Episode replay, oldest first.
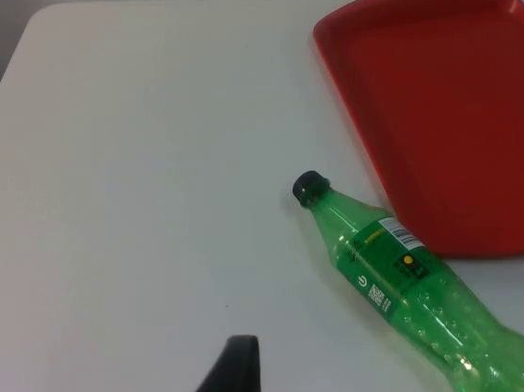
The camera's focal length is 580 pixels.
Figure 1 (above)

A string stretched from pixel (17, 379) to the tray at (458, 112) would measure 46 centimetres.
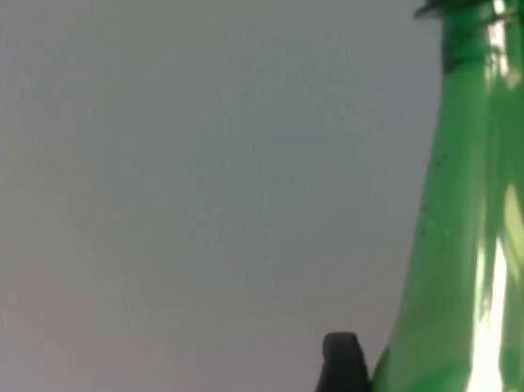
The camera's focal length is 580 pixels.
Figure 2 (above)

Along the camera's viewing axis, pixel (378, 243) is 26 centimetres out.
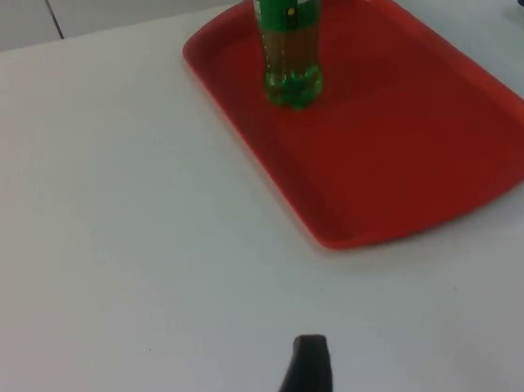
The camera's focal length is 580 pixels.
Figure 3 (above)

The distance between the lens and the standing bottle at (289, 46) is 54 centimetres.
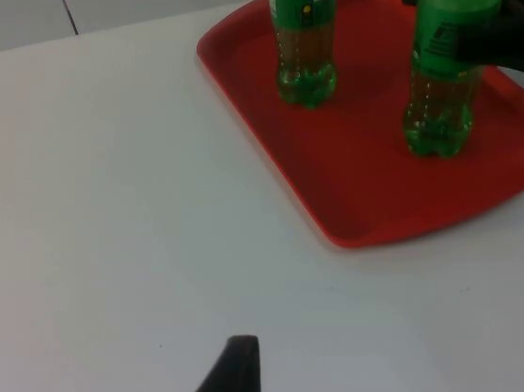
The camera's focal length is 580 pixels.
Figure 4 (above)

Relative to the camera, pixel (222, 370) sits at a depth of 10 centimetres.
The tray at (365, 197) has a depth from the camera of 51 centimetres.
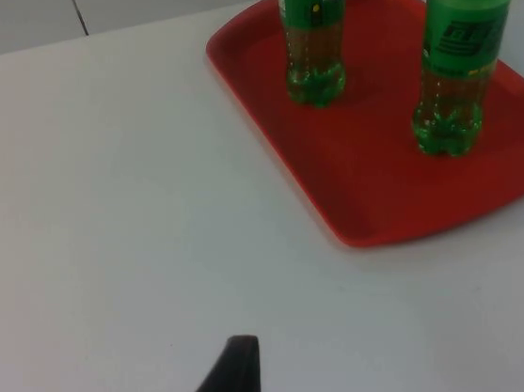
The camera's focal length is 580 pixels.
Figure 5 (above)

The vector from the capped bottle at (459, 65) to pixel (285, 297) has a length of 23 centimetres.
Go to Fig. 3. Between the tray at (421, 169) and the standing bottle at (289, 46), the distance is 17 centimetres.
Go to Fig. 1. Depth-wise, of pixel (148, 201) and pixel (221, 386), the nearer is pixel (221, 386).
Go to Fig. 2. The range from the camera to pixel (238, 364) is 26 centimetres.
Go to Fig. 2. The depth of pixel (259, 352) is 26 centimetres.
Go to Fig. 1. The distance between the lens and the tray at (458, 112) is 58 centimetres.
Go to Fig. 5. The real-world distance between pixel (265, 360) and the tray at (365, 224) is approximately 15 centimetres.
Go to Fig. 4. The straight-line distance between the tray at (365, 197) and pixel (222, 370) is 42 centimetres.
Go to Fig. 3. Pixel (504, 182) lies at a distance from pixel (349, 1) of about 33 centimetres.
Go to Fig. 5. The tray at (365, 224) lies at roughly 49 centimetres from the camera.
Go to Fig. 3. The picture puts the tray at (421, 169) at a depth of 53 centimetres.
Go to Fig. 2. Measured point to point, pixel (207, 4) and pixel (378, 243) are 13 centimetres apart.
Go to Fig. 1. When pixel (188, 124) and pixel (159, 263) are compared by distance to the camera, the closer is pixel (159, 263).
